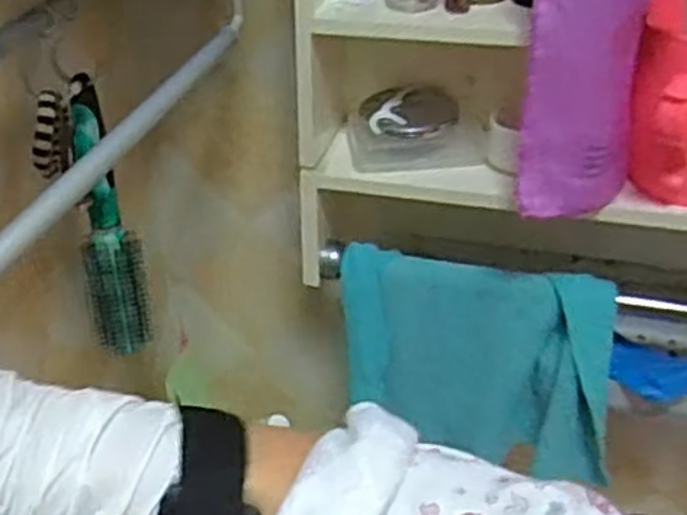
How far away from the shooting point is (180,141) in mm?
736

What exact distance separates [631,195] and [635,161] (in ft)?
0.071

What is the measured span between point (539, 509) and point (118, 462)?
0.145m

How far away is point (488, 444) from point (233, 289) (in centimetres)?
27.6

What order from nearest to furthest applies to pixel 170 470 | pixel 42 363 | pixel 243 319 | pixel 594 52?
1. pixel 170 470
2. pixel 594 52
3. pixel 42 363
4. pixel 243 319

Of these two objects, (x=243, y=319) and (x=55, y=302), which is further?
(x=243, y=319)

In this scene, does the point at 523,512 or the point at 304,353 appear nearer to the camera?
the point at 523,512

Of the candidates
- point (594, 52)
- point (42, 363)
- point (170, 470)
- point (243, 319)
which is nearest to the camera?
point (170, 470)

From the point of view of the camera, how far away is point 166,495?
0.925ft

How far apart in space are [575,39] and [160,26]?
32.6cm

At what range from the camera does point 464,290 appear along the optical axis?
2.127 ft

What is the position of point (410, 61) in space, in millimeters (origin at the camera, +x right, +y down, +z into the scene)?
(47, -143, 642)

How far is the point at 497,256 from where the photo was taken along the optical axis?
73.5 cm

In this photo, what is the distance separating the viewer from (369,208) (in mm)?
757

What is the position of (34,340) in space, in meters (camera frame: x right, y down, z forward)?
(-0.226, 0.061, 0.608)

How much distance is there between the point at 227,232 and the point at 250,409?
215 millimetres

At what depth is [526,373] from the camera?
65.5 centimetres

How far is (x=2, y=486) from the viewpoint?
0.878ft

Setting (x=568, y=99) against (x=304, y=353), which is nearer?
(x=568, y=99)

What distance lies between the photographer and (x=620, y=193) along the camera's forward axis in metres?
0.580

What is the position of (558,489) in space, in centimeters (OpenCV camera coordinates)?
(7.3, 8.1, 31.7)

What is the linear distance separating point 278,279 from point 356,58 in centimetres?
24.6

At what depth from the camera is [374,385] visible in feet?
2.235
